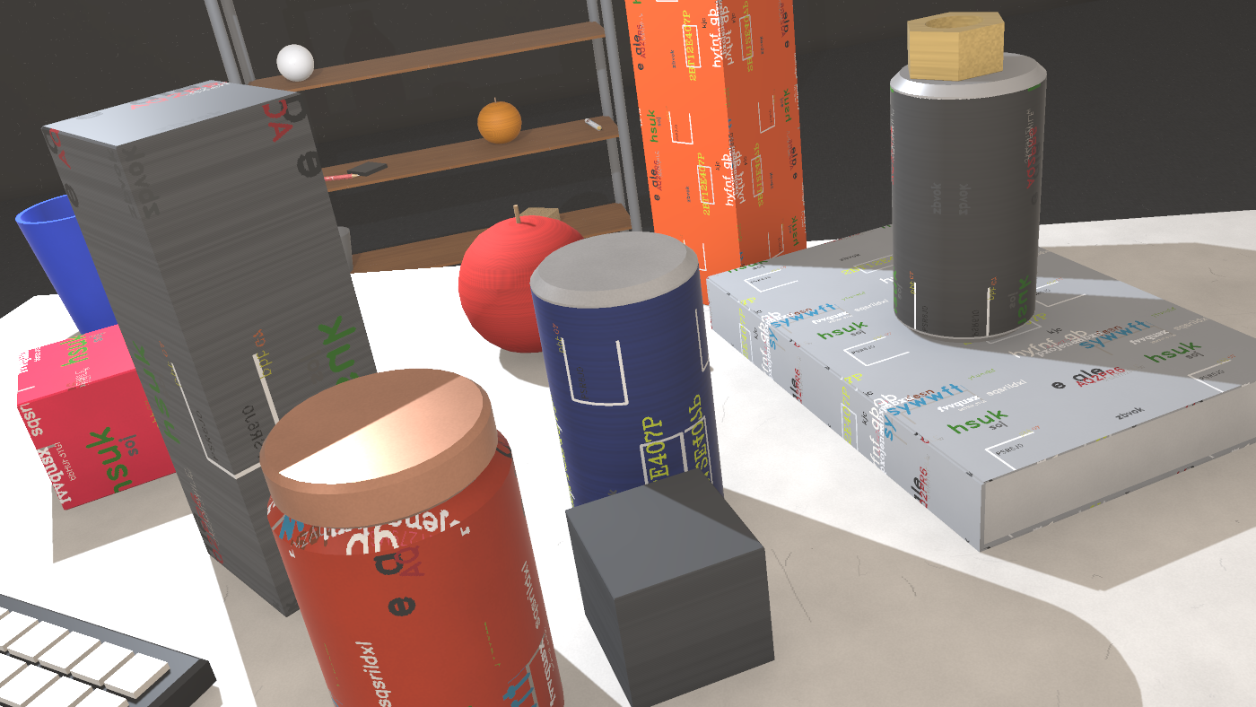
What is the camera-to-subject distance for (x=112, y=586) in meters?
0.467

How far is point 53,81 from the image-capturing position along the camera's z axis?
3507 millimetres

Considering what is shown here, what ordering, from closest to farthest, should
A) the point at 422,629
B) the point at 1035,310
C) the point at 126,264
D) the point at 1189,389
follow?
the point at 422,629 < the point at 126,264 < the point at 1189,389 < the point at 1035,310

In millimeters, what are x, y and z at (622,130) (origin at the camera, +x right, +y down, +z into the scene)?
(-11, -415, 1953)

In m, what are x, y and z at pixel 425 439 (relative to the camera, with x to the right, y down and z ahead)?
(-0.057, 0.024, 0.295)

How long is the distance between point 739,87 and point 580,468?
25.8 cm

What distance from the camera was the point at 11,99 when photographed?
350.4 centimetres

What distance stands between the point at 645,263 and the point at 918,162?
146 millimetres

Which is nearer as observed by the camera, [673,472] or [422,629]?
[422,629]

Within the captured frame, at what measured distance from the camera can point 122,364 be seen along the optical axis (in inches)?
20.76

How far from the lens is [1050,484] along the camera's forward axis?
41.4cm

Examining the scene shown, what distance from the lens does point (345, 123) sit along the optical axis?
148.19 inches

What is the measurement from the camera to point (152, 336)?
39.9 centimetres

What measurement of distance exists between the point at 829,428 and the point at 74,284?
1.687 feet

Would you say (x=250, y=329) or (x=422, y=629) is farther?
(x=250, y=329)

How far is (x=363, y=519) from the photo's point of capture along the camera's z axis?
0.928 feet

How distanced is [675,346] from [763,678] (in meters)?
0.123
